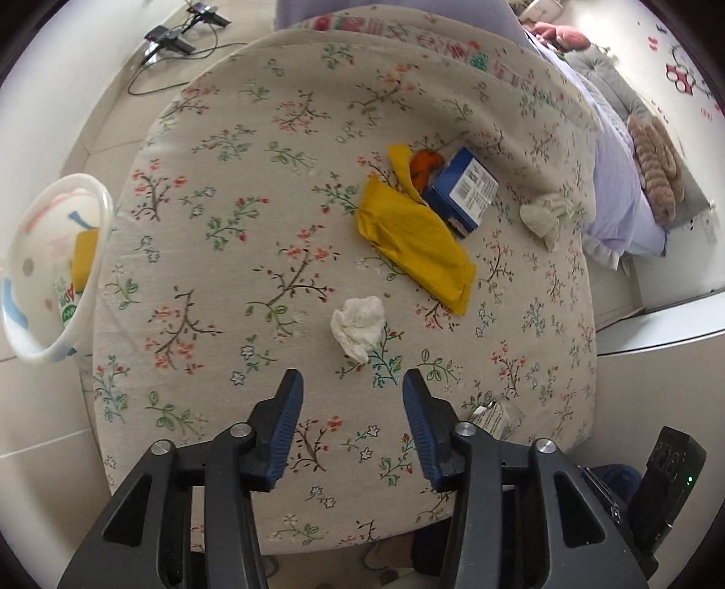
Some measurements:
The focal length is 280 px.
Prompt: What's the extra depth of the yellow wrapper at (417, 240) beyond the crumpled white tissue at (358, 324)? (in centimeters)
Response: About 3.3 cm

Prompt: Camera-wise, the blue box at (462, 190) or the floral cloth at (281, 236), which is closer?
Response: The floral cloth

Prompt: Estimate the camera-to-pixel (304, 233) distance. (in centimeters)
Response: About 20.4 cm

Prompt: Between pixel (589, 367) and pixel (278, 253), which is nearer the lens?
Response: Pixel (278, 253)

